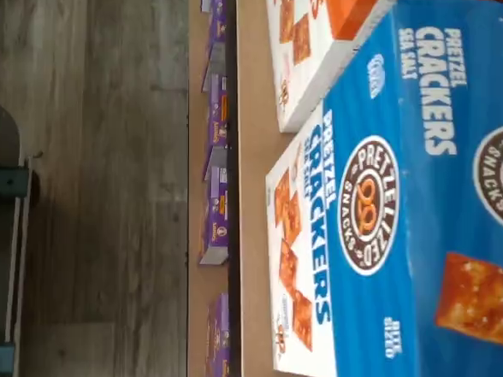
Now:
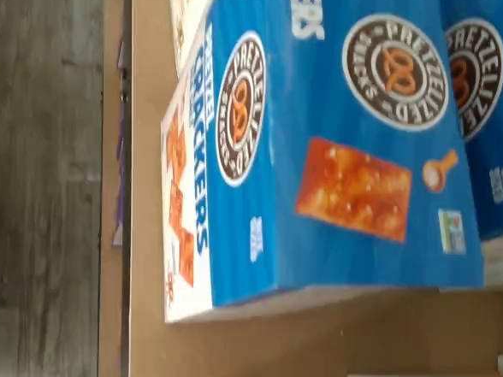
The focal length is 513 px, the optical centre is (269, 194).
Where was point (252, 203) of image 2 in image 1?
[385, 301]
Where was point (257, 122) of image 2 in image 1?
[388, 225]
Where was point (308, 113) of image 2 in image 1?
[443, 227]
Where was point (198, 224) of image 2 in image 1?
[318, 295]
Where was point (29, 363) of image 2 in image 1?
[123, 376]
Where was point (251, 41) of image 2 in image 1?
[379, 145]
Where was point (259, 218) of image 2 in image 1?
[396, 321]
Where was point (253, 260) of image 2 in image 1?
[389, 357]
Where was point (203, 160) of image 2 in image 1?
[322, 235]
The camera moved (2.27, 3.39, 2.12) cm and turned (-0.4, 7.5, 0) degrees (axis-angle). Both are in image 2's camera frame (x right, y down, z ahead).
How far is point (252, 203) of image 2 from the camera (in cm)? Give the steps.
Same point in image 1: (385, 301)
Lens distortion: small
Without the rotation = (385, 301) rotated by (0.4, -7.5, 0) degrees = (316, 295)
Shift in y = 295 − 203 = 92 px
Pixels from centre = 295 − 194 = 101 px
Depth = (focal length × move down − pixels from centre × move ahead) / shift = (513 × 3.39 − 101 × 2.12) / 92 = (1739.07 − 214.12) / 92 = 1524.95 / 92 = 16.6 cm
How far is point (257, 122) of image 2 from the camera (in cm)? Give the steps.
Same point in image 1: (388, 225)
Lens distortion: small
Without the rotation = (388, 225) rotated by (0.4, -7.5, 0) degrees = (319, 221)
Shift in y = 221 − 122 = 99 px
Pixels from centre = 221 − 194 = 27 px
Depth = (focal length × move down − pixels from centre × move ahead) / shift = (513 × 3.39 − 27 × 2.12) / 99 = (1739.07 − 57.24) / 99 = 1681.83 / 99 = 17.0 cm
